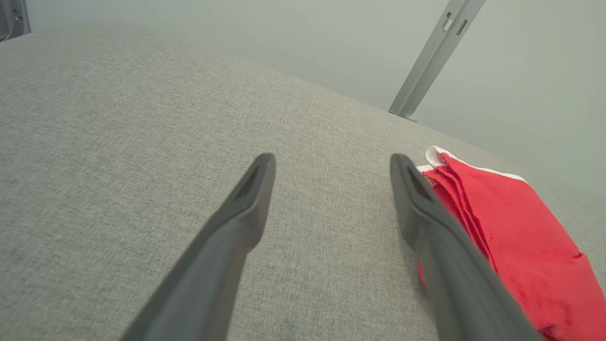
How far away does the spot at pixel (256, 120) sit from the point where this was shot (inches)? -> 10.9 in
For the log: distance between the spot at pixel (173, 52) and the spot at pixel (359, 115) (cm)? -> 22.6 cm
